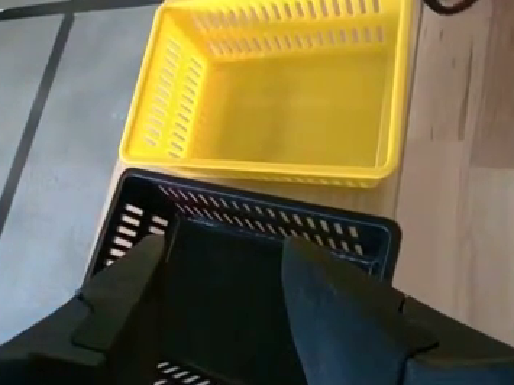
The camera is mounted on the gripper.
1. Is the gripper going to be short of the yellow basket at <281, 96> even after moving 20 inches in the direction it points? True or false?
False
2. How far left/right must the TCP travel to sit in line with the yellow basket at <281, 96>, in inches?
2.3 inches to the right
3. By how much should the gripper move forward to bring its tips level with the black basket at <222, 274>, in inches?
6.0 inches
4. Tell me the up/down offset of the black basket at <222, 274> relative to the end effector's line of sight in the wrist image. [inches]
3.8 inches down
